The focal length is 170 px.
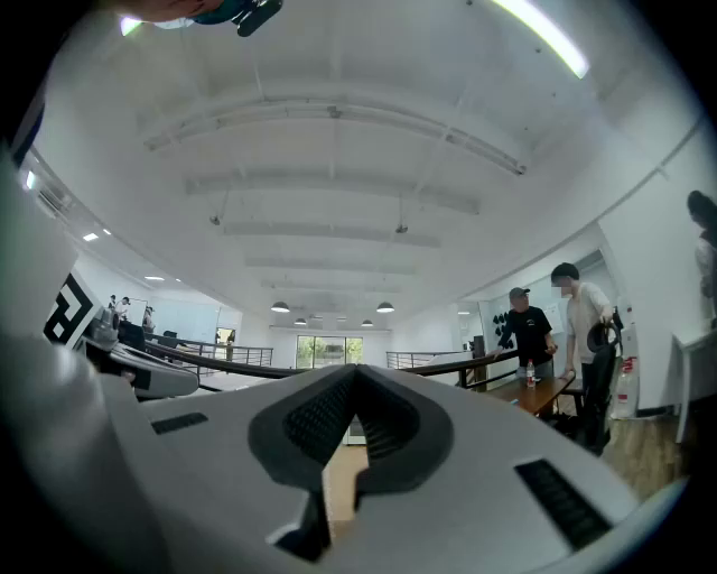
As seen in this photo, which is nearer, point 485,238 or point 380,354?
point 485,238

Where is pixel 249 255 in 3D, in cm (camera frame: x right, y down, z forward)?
(-322.9, -83.7, 440.9)

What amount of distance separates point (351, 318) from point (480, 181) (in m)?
6.267

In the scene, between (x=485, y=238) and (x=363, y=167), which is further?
(x=485, y=238)

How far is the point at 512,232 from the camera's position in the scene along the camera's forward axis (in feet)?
6.760

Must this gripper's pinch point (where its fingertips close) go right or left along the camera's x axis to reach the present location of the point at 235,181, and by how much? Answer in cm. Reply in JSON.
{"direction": "left", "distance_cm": 205.8}

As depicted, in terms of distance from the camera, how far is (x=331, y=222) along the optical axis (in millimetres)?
3395

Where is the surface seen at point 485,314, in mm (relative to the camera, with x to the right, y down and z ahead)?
(3716, 911, 4258)

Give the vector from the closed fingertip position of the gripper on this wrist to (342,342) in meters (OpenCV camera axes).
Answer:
(-0.706, 2.398, 6.668)

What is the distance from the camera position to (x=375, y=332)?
22.826 ft

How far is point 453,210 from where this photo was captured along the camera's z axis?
270.0cm

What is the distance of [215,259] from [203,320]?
2.474 metres

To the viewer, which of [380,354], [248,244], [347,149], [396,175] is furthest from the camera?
[380,354]

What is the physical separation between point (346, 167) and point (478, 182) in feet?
7.041

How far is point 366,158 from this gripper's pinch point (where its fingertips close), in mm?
2682

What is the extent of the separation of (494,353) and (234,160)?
13.495ft

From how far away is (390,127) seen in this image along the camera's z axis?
1519 millimetres

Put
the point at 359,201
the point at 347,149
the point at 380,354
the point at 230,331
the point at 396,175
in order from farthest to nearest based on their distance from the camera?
the point at 380,354
the point at 230,331
the point at 359,201
the point at 396,175
the point at 347,149

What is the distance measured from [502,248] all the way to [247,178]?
171.44 inches

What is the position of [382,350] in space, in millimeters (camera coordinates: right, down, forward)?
(963, 2779, 6710)

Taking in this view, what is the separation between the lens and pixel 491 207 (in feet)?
7.945

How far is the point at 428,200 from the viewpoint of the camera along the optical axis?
8.431 feet

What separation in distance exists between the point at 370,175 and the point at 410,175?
0.627 meters

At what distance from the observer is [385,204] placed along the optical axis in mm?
2939

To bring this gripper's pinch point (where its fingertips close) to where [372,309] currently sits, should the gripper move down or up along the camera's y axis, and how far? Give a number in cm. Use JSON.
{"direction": "down", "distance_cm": 108.0}

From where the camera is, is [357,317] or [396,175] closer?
[396,175]

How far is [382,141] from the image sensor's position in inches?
71.79
